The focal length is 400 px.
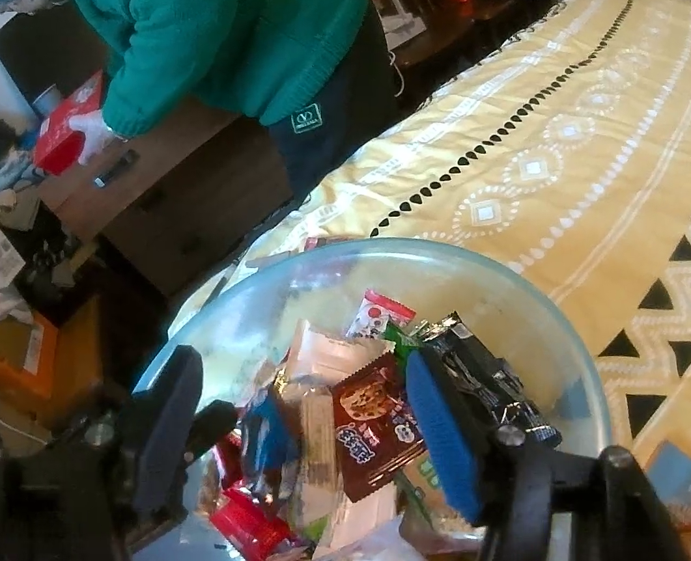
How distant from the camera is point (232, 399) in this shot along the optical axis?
33.8 cm

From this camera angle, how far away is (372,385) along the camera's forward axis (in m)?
0.258

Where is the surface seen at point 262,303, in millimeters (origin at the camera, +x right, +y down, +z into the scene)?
(-74, 21, 351)

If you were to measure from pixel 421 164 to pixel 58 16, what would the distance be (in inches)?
44.41

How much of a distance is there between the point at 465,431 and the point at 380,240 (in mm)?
247

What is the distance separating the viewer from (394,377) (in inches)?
10.30

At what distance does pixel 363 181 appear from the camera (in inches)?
22.03

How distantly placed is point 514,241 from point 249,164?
865 millimetres

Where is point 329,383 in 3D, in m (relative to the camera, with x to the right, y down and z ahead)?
(-0.010, 0.071, 0.270)

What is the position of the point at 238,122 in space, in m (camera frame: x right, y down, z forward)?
(-0.286, -0.432, 1.005)

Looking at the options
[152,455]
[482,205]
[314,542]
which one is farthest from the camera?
[482,205]

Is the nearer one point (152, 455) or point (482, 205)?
point (152, 455)

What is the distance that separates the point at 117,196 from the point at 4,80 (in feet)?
2.332

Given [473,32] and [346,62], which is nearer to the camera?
[346,62]

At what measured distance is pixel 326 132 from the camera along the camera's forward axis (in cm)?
56.3

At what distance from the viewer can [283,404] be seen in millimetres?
260

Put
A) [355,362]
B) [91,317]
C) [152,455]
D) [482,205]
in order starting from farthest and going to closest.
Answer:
[91,317] → [482,205] → [355,362] → [152,455]

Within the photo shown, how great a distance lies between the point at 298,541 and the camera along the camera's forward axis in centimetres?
22.4

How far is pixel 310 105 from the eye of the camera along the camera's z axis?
1.737 ft

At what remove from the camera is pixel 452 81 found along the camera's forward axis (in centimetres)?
64.7

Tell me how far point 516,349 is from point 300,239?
34.5 cm

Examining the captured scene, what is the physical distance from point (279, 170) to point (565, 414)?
108.4 centimetres

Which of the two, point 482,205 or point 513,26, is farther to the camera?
point 513,26
